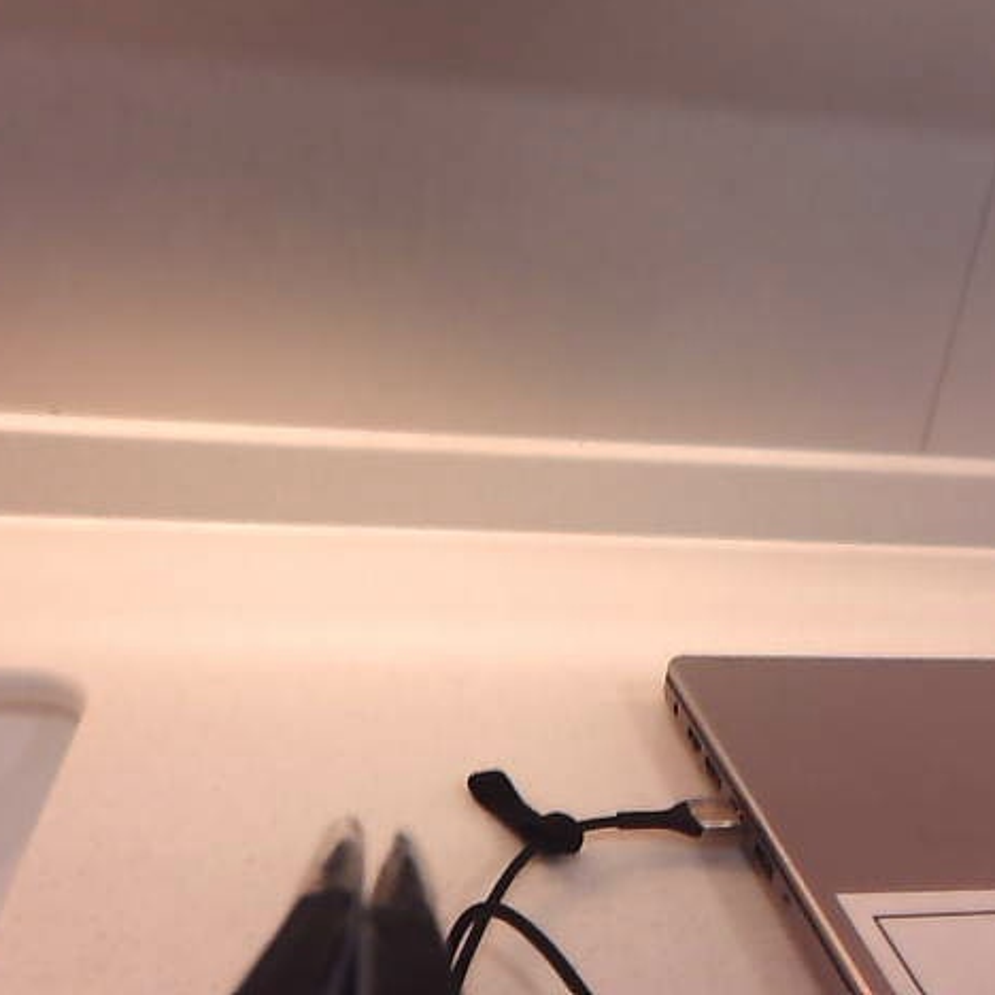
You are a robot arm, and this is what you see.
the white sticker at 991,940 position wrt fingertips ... Right 152 mm, down 157 mm, forward 108 mm.
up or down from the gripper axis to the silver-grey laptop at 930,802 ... Down.
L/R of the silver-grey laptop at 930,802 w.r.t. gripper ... Right.
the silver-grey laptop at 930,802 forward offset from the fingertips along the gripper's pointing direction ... 167 mm.
